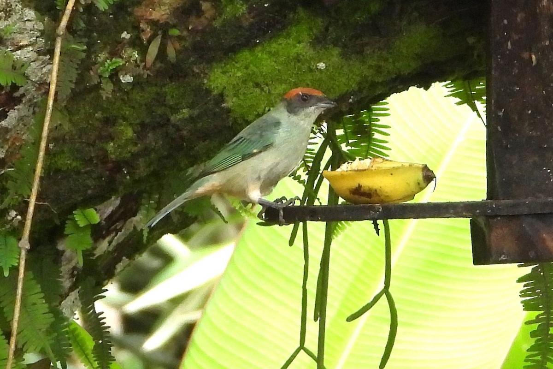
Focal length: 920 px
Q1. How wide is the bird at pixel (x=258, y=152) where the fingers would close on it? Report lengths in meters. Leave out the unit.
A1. 0.040

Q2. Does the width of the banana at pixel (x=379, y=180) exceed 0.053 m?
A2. no

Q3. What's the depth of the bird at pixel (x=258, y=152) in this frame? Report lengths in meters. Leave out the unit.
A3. 0.607

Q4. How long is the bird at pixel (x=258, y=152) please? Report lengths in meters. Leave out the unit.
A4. 0.146

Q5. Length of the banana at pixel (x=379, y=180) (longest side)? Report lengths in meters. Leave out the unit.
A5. 0.058

